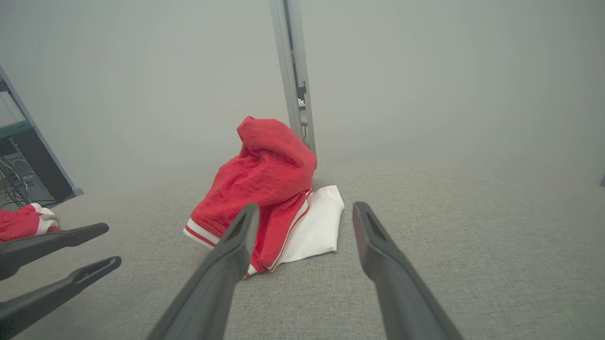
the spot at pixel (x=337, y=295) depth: 20.6cm.
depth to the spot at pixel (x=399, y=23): 57.4cm.
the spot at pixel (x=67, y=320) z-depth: 21.7cm.
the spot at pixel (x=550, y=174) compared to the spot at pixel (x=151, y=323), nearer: The spot at pixel (x=151, y=323).
